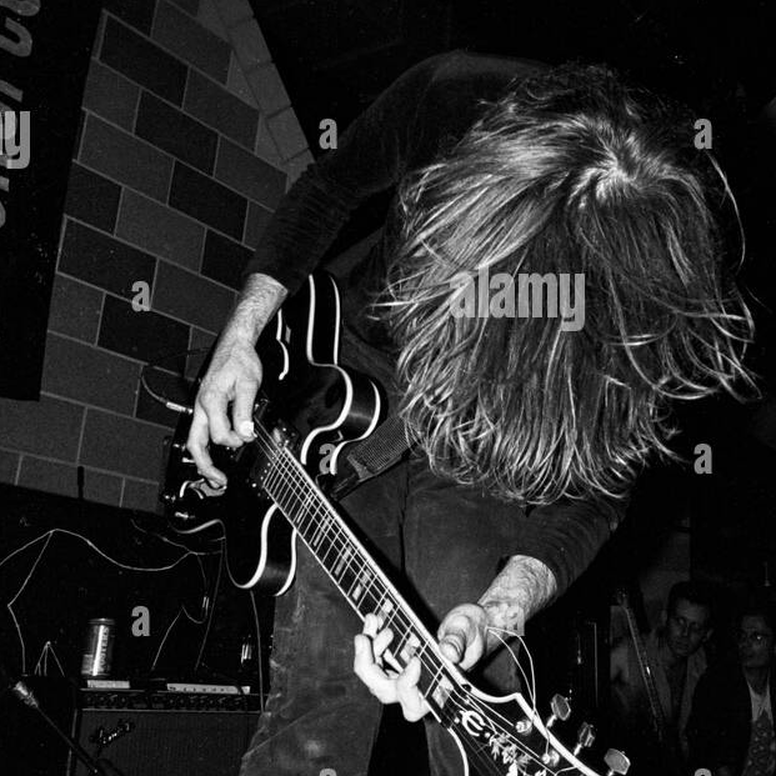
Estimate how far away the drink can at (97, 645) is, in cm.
228.9
